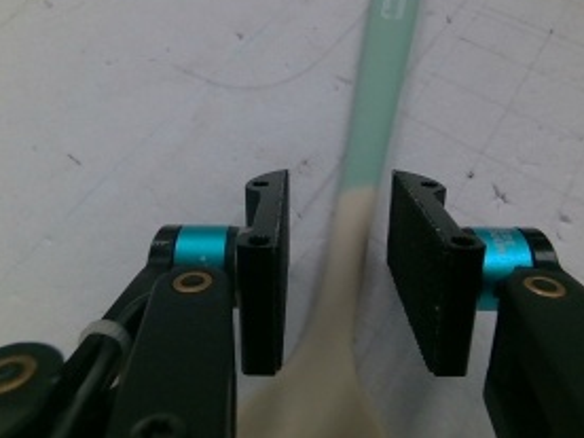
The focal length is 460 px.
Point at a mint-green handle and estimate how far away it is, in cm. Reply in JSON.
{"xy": [388, 28], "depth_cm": 14.7}
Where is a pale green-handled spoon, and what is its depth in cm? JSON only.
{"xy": [309, 407], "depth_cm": 9.3}
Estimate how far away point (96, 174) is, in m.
0.125
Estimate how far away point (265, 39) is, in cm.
15.2
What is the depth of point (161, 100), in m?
0.139
